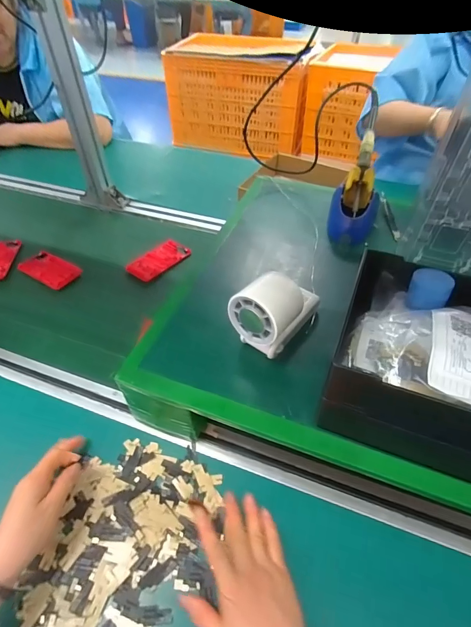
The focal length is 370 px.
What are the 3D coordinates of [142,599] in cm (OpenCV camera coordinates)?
(-9.2, 28.4, 36.6)

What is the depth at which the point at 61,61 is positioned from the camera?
644 mm

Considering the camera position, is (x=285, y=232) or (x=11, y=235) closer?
(x=285, y=232)

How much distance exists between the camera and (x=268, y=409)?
38.5 cm

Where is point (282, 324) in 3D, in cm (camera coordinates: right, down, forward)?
(4.8, 1.1, 37.9)

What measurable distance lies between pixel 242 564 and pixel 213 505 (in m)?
0.07

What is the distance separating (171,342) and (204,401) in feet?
0.31

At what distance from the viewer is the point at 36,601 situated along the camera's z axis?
1.192 feet

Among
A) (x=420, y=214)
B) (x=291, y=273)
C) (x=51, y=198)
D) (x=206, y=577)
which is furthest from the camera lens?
(x=51, y=198)

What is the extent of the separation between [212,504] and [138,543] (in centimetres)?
8.6

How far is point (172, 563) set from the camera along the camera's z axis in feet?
1.26

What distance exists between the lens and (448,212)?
324mm

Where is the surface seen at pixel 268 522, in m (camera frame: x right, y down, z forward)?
(0.036, 0.227, 0.401)

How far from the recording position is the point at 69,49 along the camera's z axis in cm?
64.1

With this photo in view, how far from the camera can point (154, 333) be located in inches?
18.26

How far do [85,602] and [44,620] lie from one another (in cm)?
3.9

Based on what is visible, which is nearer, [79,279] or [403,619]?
[403,619]

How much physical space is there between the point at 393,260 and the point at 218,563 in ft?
1.16

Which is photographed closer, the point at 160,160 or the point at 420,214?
the point at 420,214

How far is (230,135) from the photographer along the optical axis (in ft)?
5.71

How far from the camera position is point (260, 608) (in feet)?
1.07

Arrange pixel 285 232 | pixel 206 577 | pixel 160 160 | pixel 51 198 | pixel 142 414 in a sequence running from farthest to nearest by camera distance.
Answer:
pixel 160 160 → pixel 51 198 → pixel 285 232 → pixel 142 414 → pixel 206 577

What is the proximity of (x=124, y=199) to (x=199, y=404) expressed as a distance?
0.62m
